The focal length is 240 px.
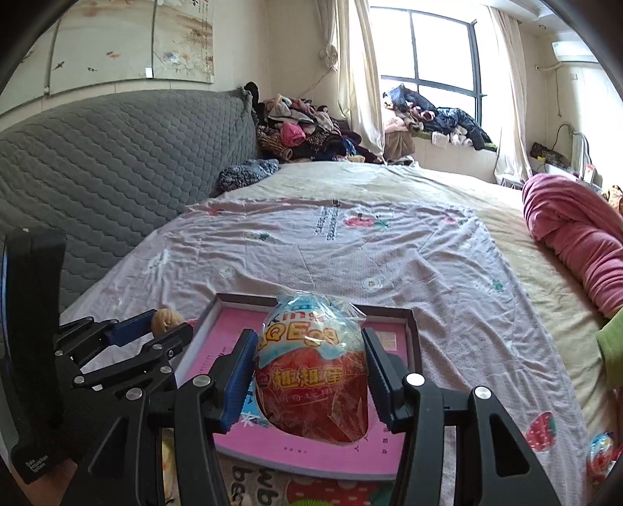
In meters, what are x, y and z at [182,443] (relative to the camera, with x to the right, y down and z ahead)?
(-0.033, 0.044, 0.043)

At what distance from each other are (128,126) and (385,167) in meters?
1.27

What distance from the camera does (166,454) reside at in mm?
167

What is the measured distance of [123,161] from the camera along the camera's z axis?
55.5 centimetres

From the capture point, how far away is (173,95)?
765 millimetres

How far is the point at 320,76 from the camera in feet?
5.90

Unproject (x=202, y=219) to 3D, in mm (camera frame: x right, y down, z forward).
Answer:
(-332, -164, 681)

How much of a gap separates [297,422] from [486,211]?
954mm

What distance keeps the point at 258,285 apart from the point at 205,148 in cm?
92.0

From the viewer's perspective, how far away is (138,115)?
577 mm

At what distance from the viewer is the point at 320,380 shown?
0.267ft

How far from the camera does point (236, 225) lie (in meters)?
0.62

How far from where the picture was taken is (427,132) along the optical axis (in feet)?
6.57

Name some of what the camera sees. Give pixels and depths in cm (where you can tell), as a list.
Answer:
- walnut (166,320): 17.0 cm
- rolled pink blanket (576,238)

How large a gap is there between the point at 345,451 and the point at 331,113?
2494mm

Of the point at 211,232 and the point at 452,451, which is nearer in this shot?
the point at 452,451

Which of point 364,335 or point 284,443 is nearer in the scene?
point 364,335

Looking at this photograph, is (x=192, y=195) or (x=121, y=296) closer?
(x=121, y=296)
